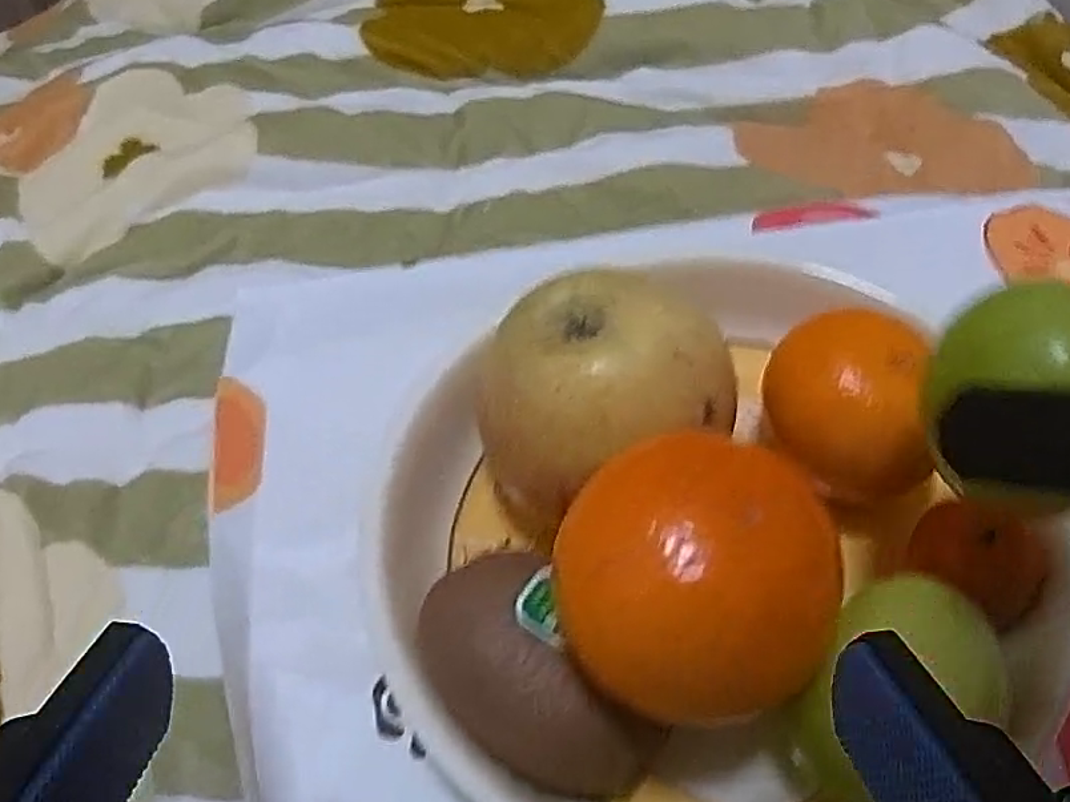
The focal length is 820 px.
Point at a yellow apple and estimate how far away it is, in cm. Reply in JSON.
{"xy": [604, 386], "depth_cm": 18.9}
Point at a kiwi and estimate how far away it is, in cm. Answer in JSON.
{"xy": [511, 678], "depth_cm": 16.6}
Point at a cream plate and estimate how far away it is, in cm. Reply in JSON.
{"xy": [431, 440], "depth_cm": 22.9}
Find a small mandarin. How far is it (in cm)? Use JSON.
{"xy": [976, 559], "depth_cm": 17.8}
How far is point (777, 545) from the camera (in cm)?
14.4
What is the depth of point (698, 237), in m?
0.332
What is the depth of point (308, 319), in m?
0.310
